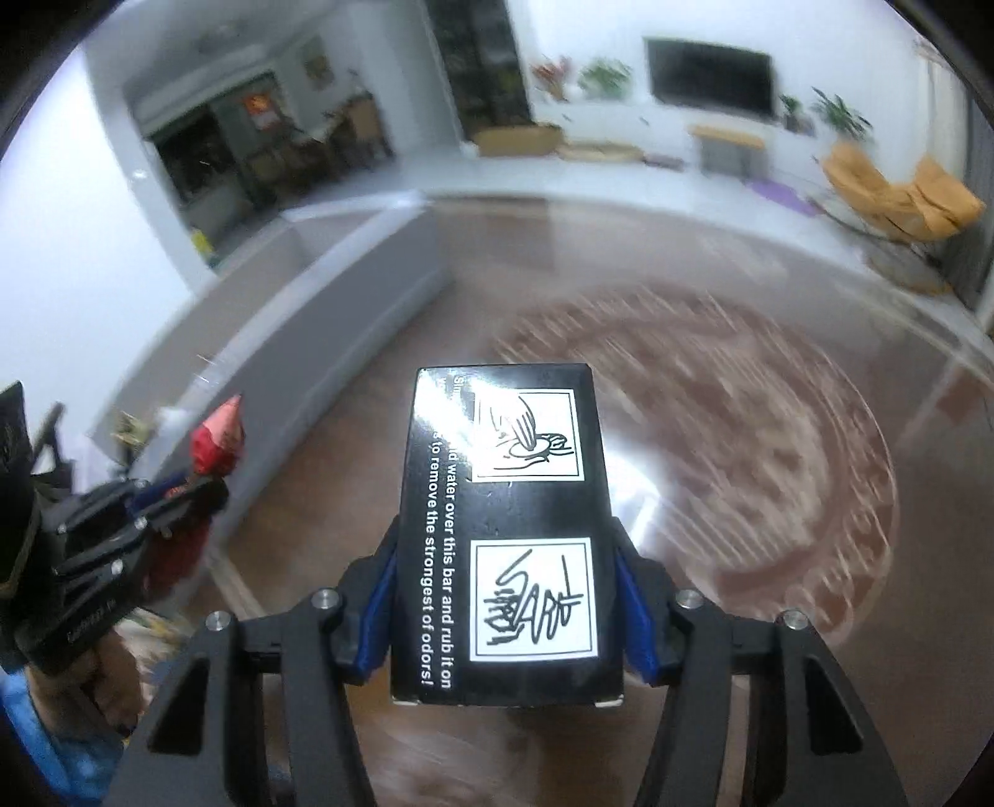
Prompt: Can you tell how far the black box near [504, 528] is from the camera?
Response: 9.6 centimeters

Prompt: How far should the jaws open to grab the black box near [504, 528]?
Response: 5.7 centimeters

